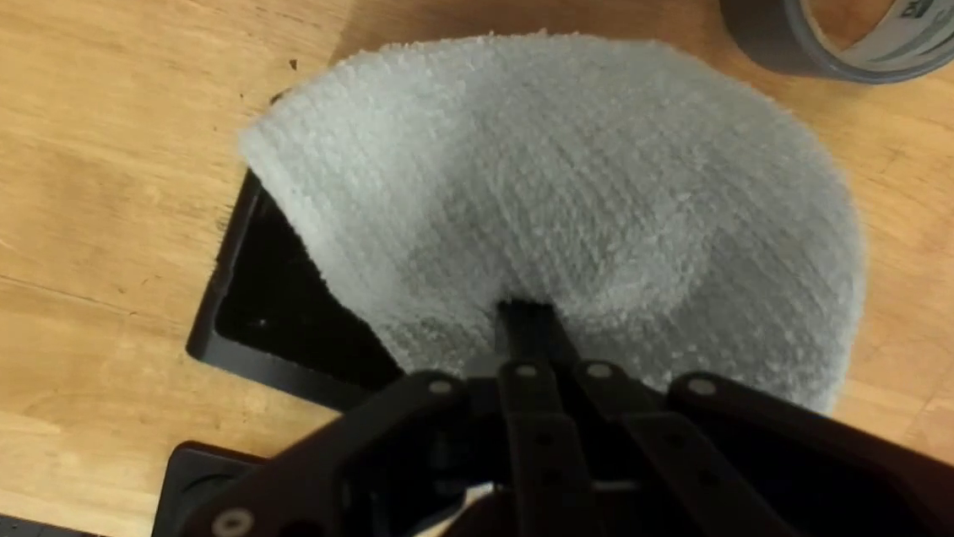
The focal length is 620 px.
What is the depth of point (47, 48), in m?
0.272
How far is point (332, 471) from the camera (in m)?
0.096
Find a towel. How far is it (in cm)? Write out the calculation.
Position in the image: (561, 170)
Opposite edges: (261, 179), (860, 239)
Size in the image = √((860 - 261)² + (239 - 179)²) = 602 px
Physical size ≈ 15.3 cm
Depth = focal length · physical size / size in the image = 620 · 15.3 / 602 = 15.8 cm
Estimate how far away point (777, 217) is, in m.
0.152
